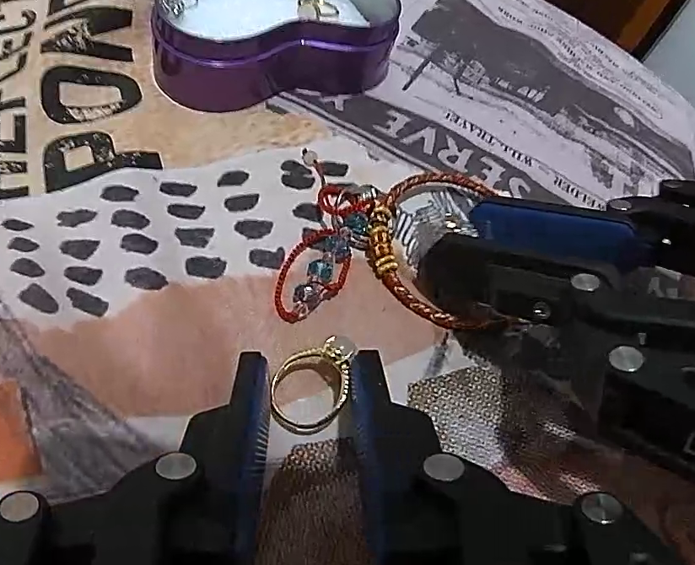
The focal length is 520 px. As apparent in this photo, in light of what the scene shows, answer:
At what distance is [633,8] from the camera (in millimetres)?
1458

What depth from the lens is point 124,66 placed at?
0.184m

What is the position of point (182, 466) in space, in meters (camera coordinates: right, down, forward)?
(-0.027, 0.031, 0.079)

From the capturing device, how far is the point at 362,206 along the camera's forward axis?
0.171m

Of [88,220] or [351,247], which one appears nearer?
[88,220]

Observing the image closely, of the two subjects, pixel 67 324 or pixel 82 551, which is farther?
pixel 67 324

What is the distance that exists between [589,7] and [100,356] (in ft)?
6.875

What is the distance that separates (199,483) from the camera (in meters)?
0.078

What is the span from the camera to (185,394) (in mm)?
115

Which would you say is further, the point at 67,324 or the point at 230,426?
the point at 67,324

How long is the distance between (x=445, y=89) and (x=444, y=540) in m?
0.194

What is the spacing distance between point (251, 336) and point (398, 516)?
7.3 cm

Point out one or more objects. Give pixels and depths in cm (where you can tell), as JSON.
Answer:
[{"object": "pale stone", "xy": [341, 347]}, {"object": "purple heart-shaped tin", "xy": [276, 67], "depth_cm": 18.2}]

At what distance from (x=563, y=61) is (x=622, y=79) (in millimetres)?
48

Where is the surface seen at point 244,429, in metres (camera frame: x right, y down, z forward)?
(-0.019, 0.028, 0.093)

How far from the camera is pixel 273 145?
181 millimetres

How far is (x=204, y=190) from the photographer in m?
0.163

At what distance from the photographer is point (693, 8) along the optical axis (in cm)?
86.8
